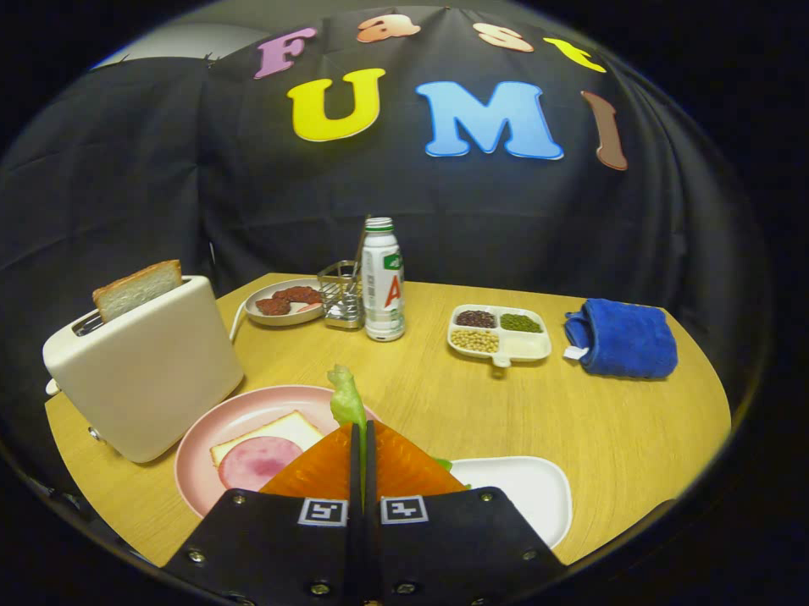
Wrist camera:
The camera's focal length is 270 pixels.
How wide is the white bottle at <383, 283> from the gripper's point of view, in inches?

A gripper closing on the white bottle at <383, 283> needs an opening of about 2.4 inches.

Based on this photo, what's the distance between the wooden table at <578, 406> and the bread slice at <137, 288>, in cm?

The estimated distance from the bread slice at <137, 288> to the wooden table at <578, 406> is 51.3 centimeters.

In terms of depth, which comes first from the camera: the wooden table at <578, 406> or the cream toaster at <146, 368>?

Looking at the wooden table at <578, 406> and the cream toaster at <146, 368>, the camera sits closer to the cream toaster.

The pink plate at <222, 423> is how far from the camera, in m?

The range from the camera to the pink plate at <222, 423> is 0.247 meters.

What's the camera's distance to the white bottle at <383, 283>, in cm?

The distance from the camera to the white bottle at <383, 283> is 38.1 centimeters.

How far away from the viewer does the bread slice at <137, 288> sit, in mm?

The distance between the lens and the bread slice at <137, 288> is 201 millimeters.

